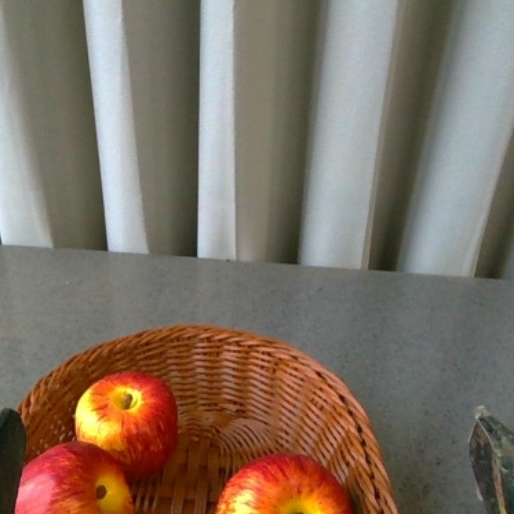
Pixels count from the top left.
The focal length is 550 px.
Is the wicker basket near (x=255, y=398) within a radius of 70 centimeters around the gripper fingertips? yes
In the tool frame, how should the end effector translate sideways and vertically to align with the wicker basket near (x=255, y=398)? right by 4.2 centimeters, then down by 20.3 centimeters
